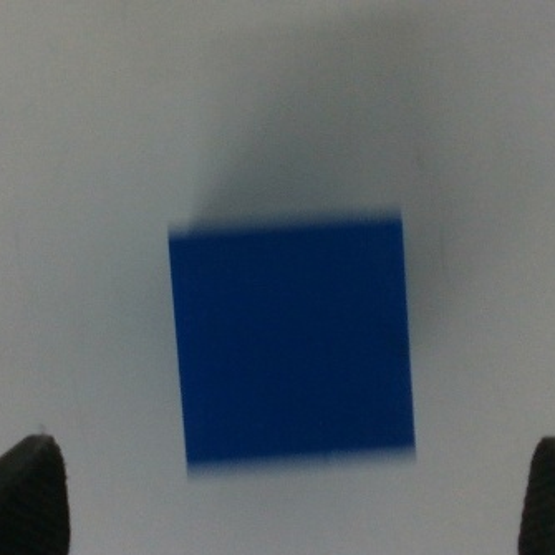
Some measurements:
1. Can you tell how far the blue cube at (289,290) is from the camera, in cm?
15.1 cm
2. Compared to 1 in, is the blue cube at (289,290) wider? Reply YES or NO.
YES
